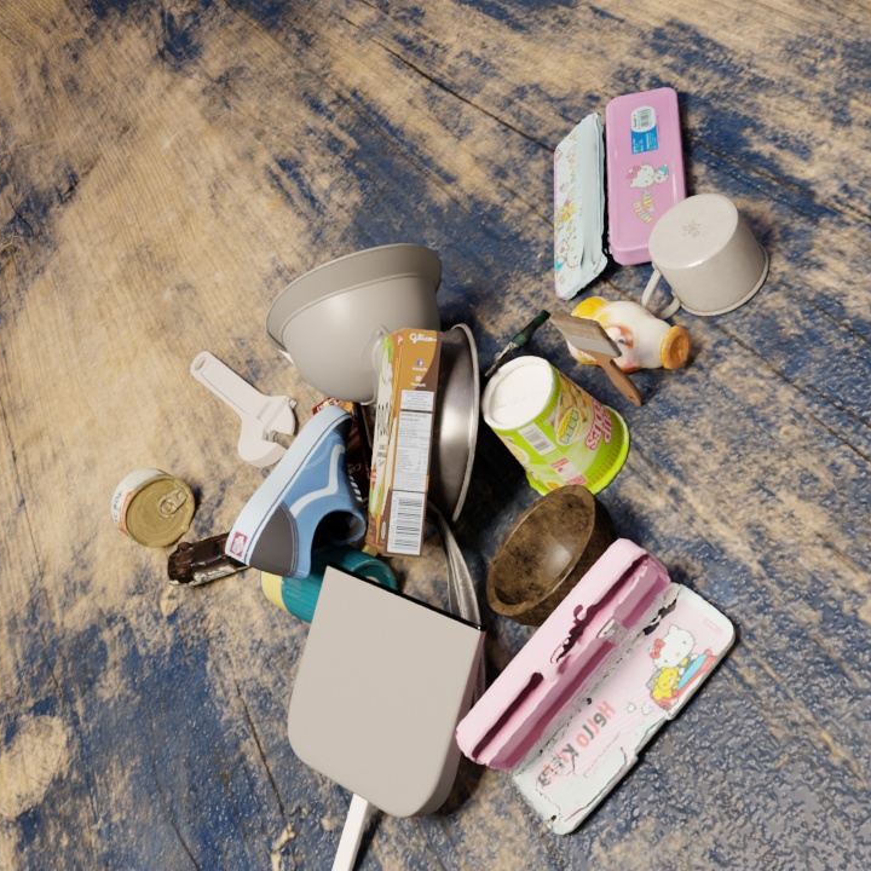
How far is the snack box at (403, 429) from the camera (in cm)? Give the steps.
Edge pixels: (412, 329), (394, 555)
Physical size ≈ 19.5 cm
Size in pixels = √((412 − 394)² + (555 − 329)²) = 227 px
Focal length ≈ 1110 px
Depth = focal length × physical size ÷ size in pixels = 1110 × 19.5 ÷ 227 = 95.4 cm
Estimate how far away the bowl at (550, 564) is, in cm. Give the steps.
Edge pixels: (595, 496), (494, 612)
Physical size ≈ 12.2 cm
Size in pixels = √((595 − 494)² + (612 − 496)²) = 154 px
Depth = focal length × physical size ÷ size in pixels = 1110 × 12.2 ÷ 154 = 87.9 cm
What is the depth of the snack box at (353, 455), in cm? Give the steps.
Edge pixels: (314, 405), (368, 498)
Physical size ≈ 11.0 cm
Size in pixels = √((368 − 314)² + (498 − 405)²) = 108 px
Depth = focal length × physical size ÷ size in pixels = 1110 × 11.0 ÷ 108 = 113.1 cm
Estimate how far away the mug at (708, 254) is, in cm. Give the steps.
Edge pixels: (673, 205), (740, 305)
Physical size ≈ 10.4 cm
Size in pixels = √((740 − 673)² + (305 − 205)²) = 120 px
Depth = focal length × physical size ÷ size in pixels = 1110 × 10.4 ÷ 120 = 96.2 cm
